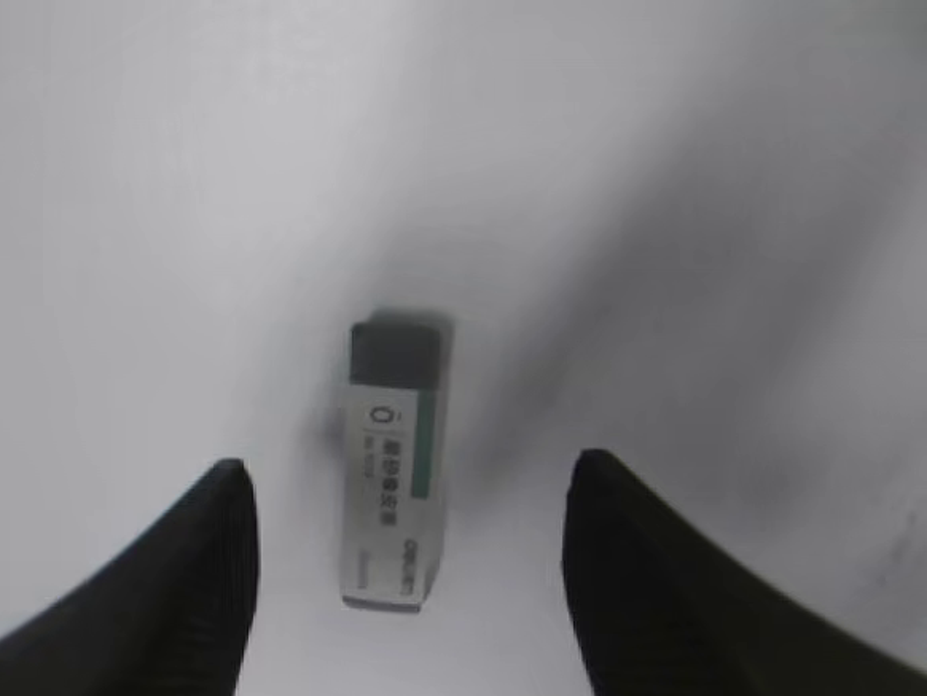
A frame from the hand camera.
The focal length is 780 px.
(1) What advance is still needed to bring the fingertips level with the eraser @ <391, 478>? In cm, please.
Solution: 1.4 cm
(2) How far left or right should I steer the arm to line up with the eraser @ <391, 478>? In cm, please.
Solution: 0.4 cm left
